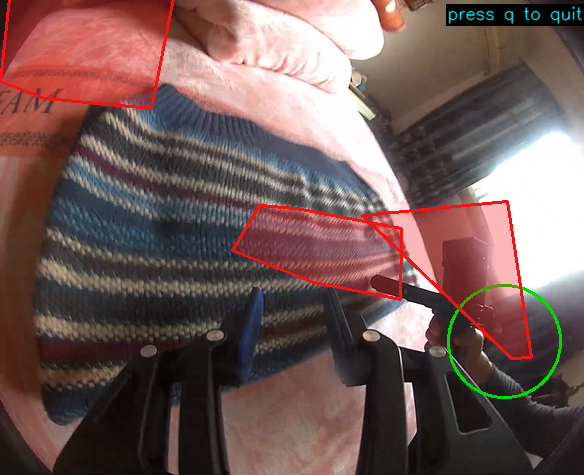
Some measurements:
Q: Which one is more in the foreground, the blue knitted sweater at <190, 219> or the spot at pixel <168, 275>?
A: The spot at pixel <168, 275>
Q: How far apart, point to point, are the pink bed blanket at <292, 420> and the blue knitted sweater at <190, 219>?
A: 175 millimetres
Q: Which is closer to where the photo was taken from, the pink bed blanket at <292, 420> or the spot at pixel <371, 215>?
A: The pink bed blanket at <292, 420>
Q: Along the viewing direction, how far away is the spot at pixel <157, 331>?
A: 99 millimetres
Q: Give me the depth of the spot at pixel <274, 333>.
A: 154 millimetres
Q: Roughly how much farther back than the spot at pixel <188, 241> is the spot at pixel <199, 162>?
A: 23 millimetres
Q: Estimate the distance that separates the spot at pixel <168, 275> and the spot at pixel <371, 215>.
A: 320 millimetres
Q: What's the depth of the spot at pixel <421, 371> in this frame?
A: 63 millimetres
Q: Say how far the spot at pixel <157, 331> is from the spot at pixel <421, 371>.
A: 127 millimetres
